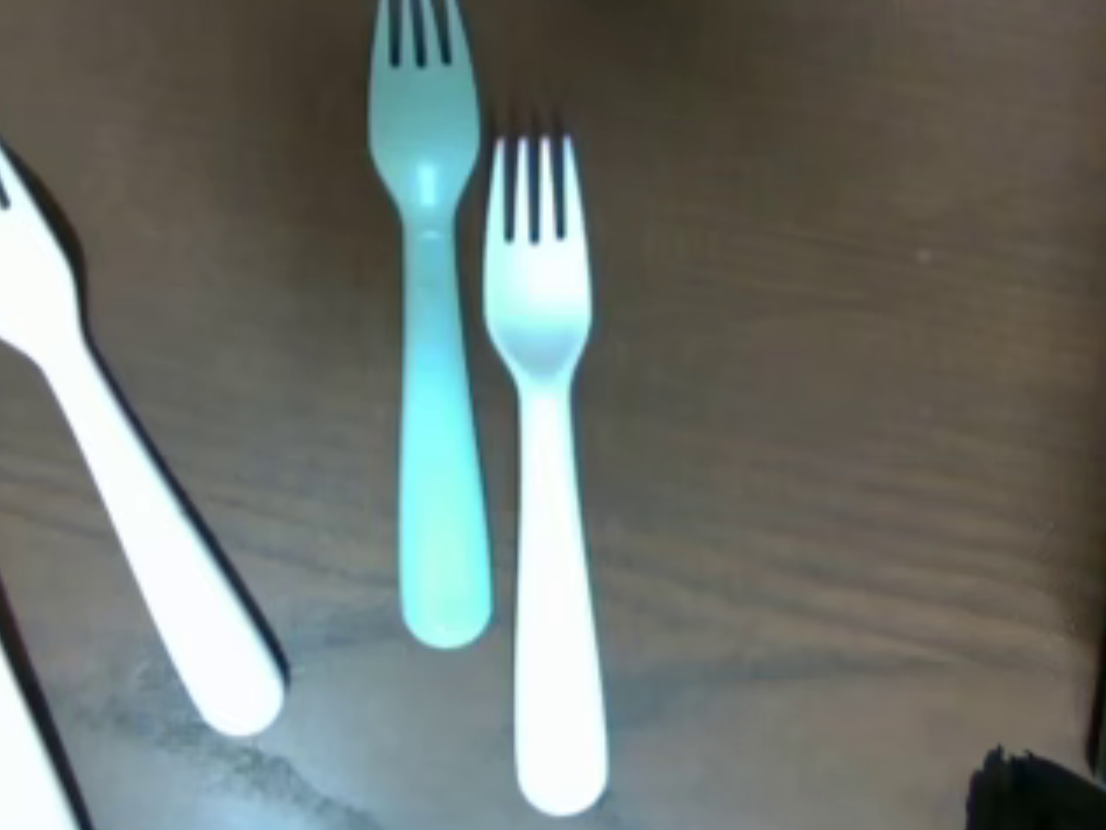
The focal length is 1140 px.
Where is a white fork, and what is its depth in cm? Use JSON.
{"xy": [537, 225], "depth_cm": 27.4}
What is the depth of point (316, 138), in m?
0.277
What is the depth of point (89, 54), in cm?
27.6
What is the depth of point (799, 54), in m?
0.278
